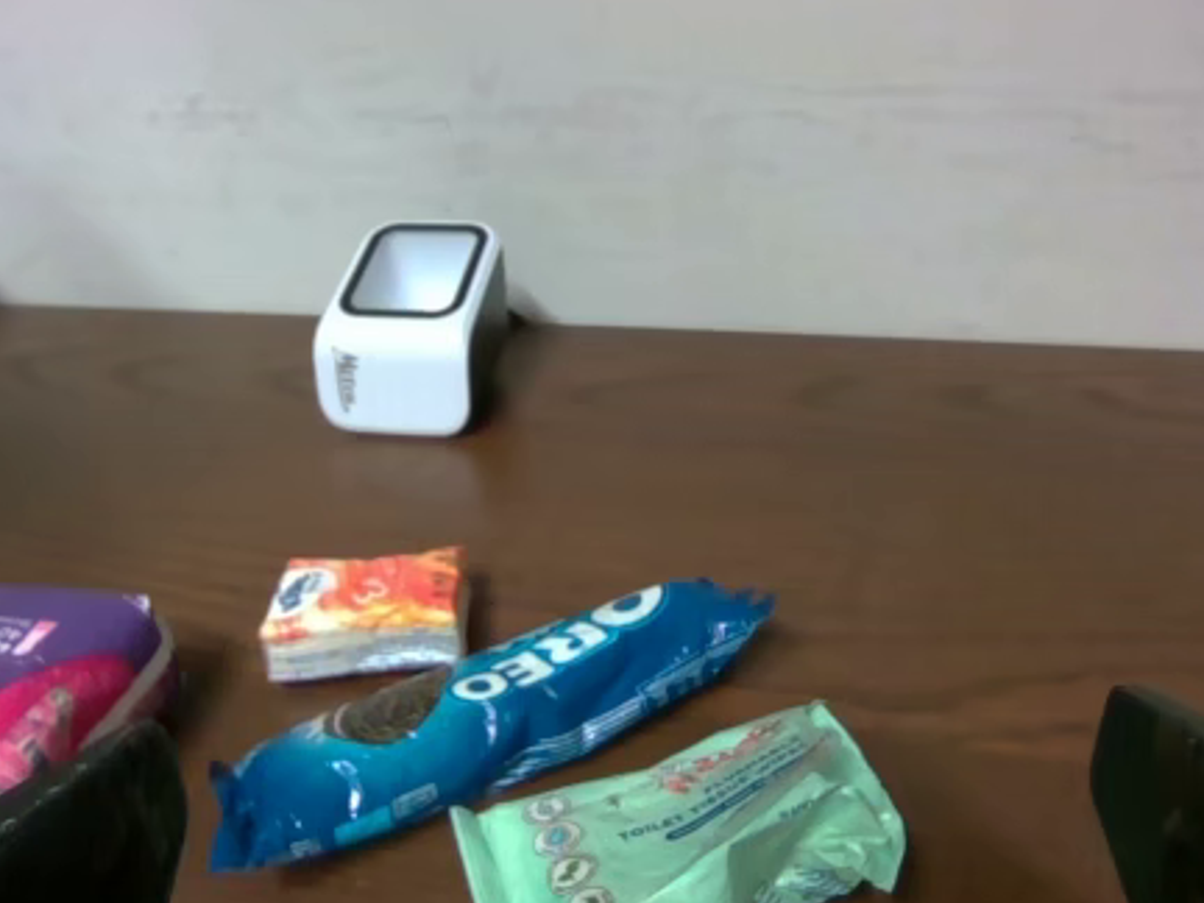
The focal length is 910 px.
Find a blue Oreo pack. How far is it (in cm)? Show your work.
Location: (472, 726)
Edge pixels: (220, 826), (771, 612)
Span in the image = √((771 − 220)² + (826 − 612)²) = 591 px
Real span ≈ 19.0 cm
Distance from the camera = focal length × real span / span in the image = 910 × 19.0 / 591 = 29.3 cm
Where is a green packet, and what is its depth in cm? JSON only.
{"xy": [659, 862], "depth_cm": 23.5}
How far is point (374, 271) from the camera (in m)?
0.518
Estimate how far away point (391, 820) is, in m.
0.268
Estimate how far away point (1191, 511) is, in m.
0.415
